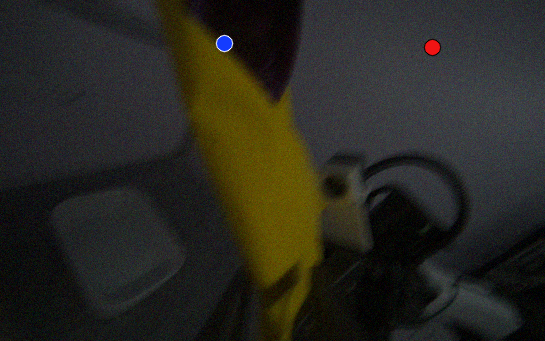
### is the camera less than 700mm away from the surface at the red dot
yes

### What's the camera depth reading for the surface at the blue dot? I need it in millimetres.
56mm

